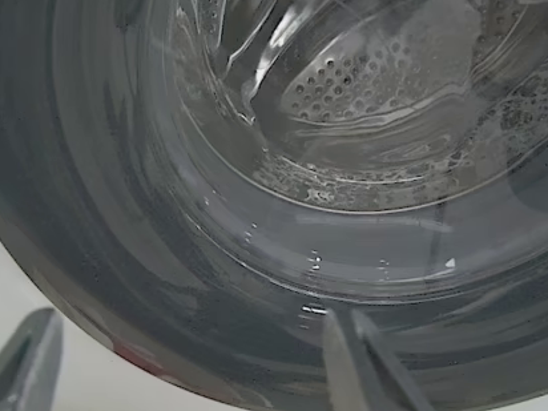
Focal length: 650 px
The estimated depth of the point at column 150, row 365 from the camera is 412 millimeters.
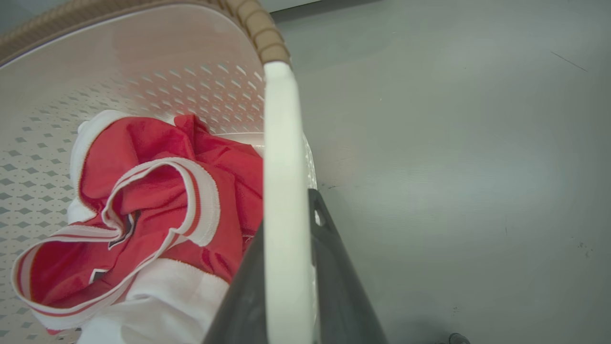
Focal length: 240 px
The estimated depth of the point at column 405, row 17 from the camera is 386 millimeters.
